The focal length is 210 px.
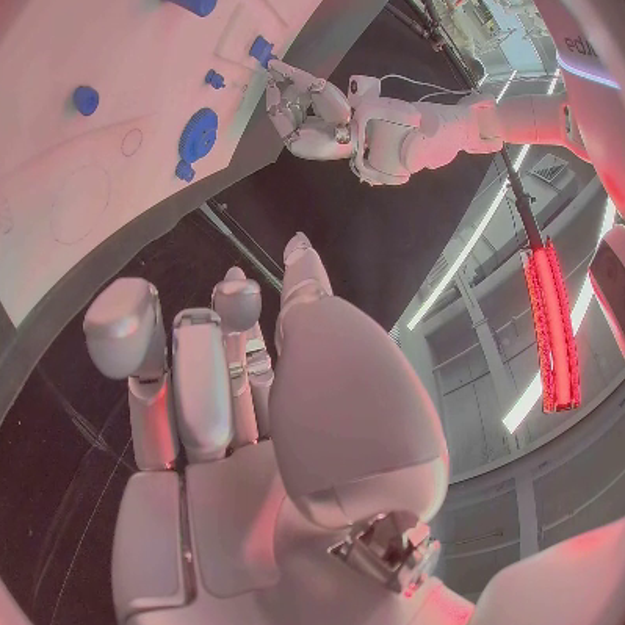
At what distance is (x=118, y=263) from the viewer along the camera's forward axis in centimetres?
20.5

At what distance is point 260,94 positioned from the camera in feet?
0.922

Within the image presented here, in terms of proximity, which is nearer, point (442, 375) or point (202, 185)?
point (202, 185)

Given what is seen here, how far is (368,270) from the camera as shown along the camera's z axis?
1285mm

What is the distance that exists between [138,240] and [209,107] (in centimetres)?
17.4

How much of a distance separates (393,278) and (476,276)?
7.379ft

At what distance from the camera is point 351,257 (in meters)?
1.242

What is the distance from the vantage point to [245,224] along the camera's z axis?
1039mm

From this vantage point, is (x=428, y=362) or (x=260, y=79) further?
(x=428, y=362)

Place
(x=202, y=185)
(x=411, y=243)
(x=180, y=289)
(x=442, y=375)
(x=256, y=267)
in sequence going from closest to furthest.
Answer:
(x=202, y=185)
(x=180, y=289)
(x=256, y=267)
(x=411, y=243)
(x=442, y=375)

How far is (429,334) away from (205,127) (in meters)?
3.413

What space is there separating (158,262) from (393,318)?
1397 millimetres

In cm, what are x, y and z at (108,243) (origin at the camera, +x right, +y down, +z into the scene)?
(-23.0, -6.4, 16.4)

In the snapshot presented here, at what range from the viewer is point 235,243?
91.5cm

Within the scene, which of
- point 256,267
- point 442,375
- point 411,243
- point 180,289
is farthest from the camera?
point 442,375

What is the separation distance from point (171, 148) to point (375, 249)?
1.198 metres

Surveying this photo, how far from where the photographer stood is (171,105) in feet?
0.447

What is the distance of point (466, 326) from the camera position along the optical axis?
2.506 metres

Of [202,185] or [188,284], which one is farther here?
[188,284]

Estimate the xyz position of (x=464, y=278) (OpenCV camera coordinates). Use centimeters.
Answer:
(210.0, -37.5, 248.6)

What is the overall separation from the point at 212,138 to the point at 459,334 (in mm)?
3249

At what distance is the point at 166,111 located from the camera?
5.37 inches

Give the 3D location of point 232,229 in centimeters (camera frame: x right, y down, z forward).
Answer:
(-39.1, -33.1, 96.3)
